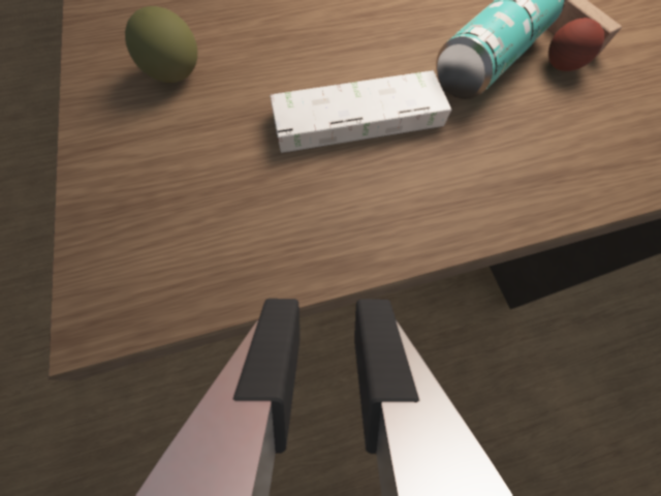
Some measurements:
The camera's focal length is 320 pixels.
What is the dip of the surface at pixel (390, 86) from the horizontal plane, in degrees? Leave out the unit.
0
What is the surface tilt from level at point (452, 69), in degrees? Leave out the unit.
90
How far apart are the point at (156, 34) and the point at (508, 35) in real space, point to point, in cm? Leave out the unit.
28.5
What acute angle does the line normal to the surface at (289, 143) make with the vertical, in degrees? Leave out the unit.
90
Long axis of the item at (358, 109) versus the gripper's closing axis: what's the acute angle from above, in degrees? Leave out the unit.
13
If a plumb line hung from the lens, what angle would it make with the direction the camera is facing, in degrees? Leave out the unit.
22
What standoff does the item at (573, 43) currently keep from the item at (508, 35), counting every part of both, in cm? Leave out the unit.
0.9
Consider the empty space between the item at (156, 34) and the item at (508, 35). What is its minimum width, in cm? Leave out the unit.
21.4
